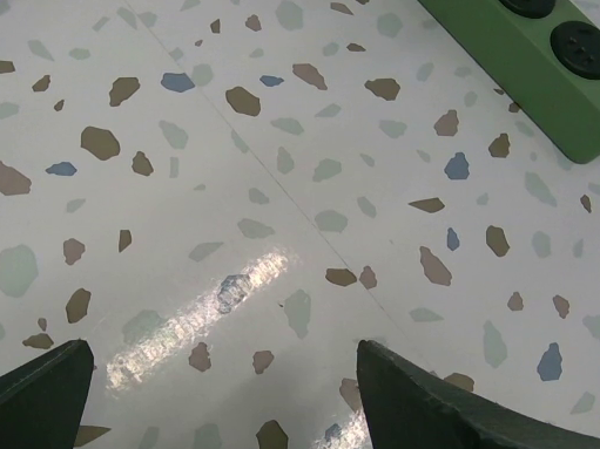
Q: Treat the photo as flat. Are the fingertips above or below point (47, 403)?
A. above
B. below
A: A.
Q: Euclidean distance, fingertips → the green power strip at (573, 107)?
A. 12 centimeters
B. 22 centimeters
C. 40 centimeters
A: B.
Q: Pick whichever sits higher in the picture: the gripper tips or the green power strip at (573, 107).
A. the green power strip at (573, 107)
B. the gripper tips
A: A.
